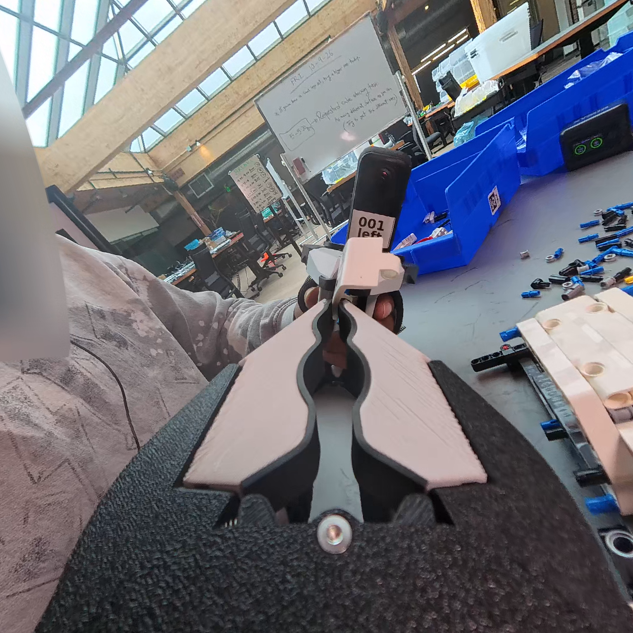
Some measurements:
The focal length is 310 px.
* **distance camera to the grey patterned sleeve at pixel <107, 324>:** 32 cm
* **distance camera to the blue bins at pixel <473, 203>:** 40 cm
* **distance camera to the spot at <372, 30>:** 206 cm
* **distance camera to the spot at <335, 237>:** 53 cm
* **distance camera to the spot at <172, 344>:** 36 cm
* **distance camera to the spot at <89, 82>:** 532 cm
